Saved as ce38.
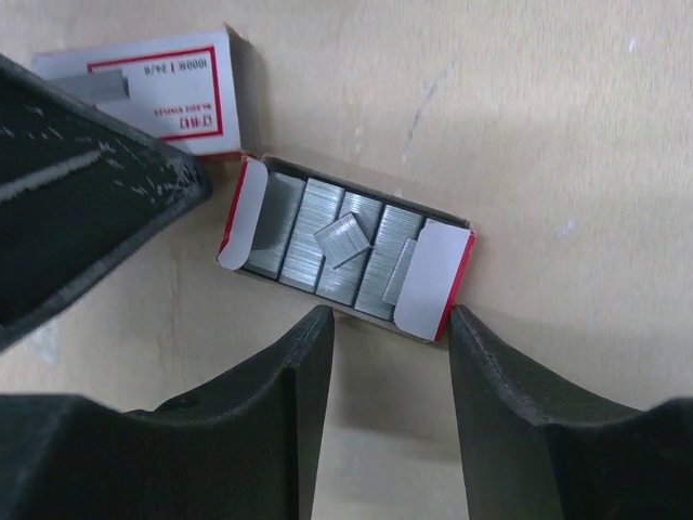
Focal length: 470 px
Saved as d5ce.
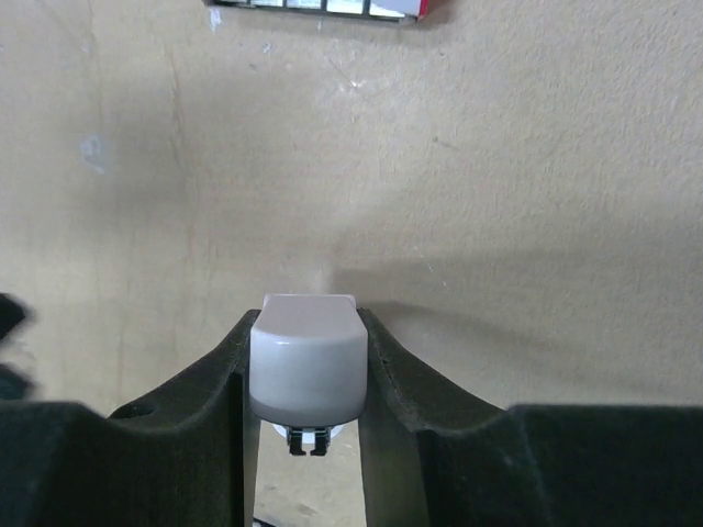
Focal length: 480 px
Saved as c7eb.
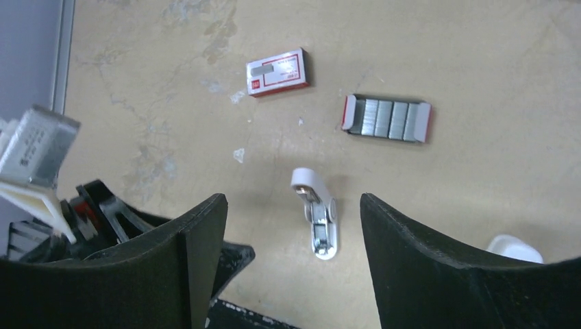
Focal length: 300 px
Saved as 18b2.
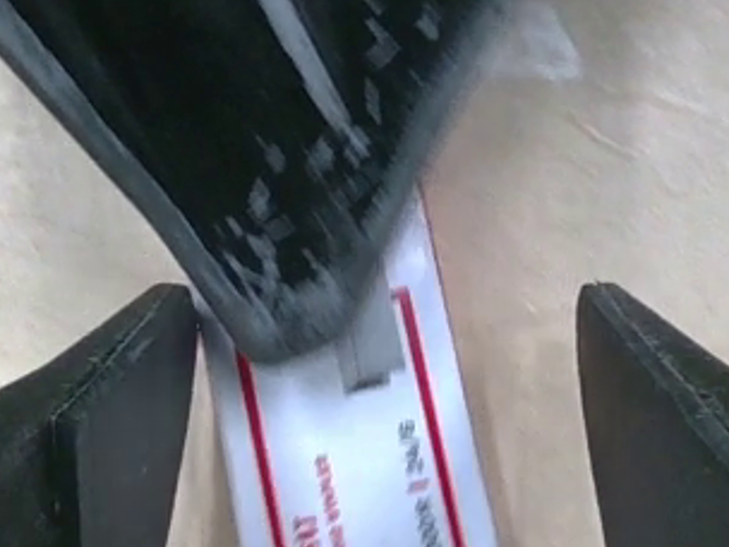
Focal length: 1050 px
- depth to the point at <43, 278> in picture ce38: 10cm.
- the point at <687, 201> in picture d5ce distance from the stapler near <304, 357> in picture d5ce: 11cm.
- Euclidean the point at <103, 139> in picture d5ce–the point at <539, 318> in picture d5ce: 18cm.
